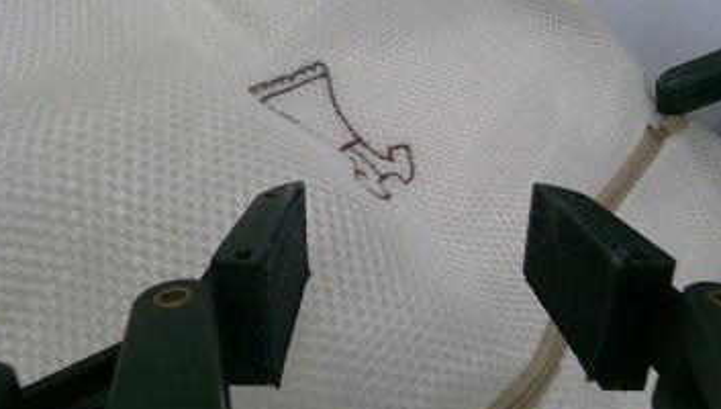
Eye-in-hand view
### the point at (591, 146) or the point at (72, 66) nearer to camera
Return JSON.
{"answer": "point at (72, 66)"}

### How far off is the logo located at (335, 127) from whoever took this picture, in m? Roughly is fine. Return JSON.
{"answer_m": 0.20}

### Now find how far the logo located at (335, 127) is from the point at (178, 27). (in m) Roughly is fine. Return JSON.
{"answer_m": 0.08}

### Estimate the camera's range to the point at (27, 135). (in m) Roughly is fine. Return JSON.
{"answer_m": 0.15}

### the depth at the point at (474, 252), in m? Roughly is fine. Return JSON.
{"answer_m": 0.20}

